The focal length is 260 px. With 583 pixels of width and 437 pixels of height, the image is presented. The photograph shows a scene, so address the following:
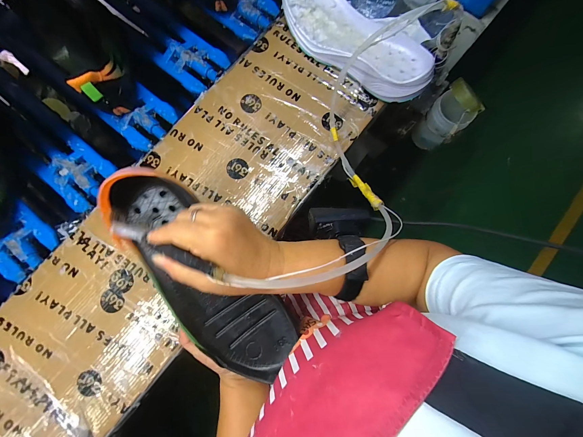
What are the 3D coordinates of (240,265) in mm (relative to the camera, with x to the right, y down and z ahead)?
(-41, 38, 213)

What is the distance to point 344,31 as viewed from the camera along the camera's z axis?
42.2cm

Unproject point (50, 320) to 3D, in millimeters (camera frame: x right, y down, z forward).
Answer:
(-338, 143, 366)

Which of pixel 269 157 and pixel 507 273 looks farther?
pixel 269 157

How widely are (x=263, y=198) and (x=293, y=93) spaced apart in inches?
7.10

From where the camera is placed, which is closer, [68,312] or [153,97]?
[68,312]

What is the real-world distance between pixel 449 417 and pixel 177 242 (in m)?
0.22

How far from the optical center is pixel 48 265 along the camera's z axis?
1.245 feet

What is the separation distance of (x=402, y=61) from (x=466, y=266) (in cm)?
33.0

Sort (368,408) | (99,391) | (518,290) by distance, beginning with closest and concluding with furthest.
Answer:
(368,408)
(518,290)
(99,391)

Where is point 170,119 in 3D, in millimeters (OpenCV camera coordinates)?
(-212, -173, 458)

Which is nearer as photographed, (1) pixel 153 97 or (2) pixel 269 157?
(2) pixel 269 157

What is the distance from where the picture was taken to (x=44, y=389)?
354 mm

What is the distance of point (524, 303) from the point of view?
185mm

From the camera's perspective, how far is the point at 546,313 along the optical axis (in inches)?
6.74

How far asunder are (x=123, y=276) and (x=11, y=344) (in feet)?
0.56

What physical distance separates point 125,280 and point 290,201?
0.27 meters

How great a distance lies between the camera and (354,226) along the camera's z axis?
0.992 feet

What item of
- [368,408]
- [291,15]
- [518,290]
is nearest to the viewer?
[368,408]

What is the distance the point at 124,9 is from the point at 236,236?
566 mm

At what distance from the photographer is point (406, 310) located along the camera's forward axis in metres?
0.22

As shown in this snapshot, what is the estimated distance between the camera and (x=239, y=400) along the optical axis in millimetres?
319

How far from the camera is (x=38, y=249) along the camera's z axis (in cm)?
42.7
